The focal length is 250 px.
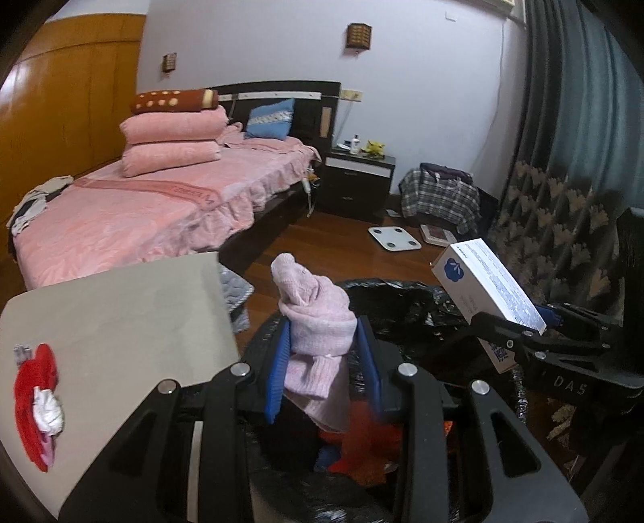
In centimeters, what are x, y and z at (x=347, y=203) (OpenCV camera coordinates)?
(16.7, -44.1, 174.7)

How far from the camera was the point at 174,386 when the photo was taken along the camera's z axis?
62mm

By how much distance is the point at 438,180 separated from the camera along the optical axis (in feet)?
5.11

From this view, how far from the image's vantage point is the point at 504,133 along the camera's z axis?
1.39m

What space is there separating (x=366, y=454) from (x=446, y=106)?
211.5 centimetres

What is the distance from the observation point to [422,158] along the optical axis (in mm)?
1736

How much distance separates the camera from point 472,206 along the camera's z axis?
1580 millimetres

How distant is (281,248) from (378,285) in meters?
1.07

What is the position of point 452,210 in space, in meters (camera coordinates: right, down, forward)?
(0.954, -0.403, 1.634)

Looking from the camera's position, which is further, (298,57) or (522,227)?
(298,57)

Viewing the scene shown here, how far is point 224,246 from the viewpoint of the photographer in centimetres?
89.3

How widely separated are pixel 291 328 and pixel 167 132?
4.489 ft

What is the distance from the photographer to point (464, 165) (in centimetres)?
164.8

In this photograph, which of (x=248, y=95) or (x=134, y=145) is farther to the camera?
(x=248, y=95)

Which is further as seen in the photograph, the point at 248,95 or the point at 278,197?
the point at 248,95

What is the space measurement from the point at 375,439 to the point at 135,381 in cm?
29.5

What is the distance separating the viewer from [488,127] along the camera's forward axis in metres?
1.43
